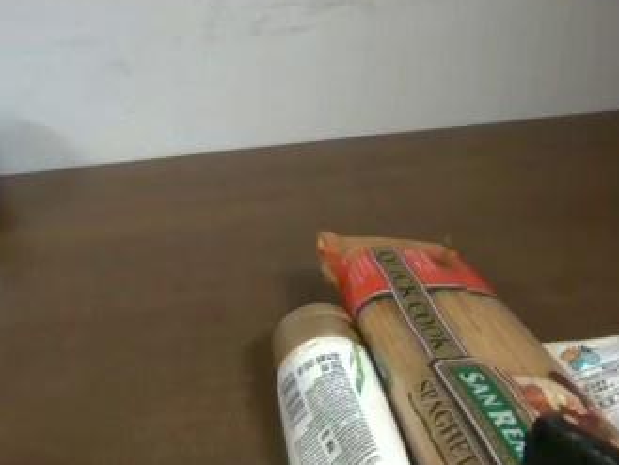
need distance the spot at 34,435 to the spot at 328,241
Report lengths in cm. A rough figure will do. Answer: 20
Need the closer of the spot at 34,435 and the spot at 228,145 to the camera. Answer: spot at 34,435
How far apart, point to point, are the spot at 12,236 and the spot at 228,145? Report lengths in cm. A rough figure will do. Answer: 23
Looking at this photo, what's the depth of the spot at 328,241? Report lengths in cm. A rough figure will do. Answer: 37
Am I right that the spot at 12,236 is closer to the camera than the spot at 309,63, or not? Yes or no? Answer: Yes
